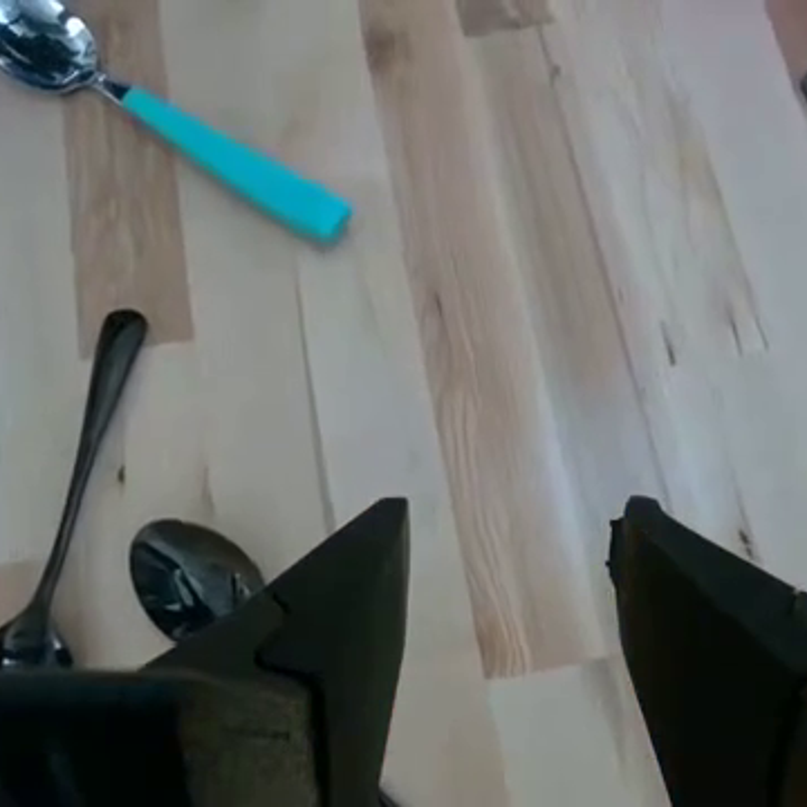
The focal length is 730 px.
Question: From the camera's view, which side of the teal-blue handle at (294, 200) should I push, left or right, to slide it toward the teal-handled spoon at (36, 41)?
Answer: right

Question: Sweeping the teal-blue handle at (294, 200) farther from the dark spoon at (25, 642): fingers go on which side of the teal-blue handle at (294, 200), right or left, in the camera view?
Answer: left

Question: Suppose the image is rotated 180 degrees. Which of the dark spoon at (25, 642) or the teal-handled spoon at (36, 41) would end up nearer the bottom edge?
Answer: the teal-handled spoon

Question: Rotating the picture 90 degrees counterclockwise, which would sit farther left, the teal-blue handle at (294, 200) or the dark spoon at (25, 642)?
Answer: the teal-blue handle

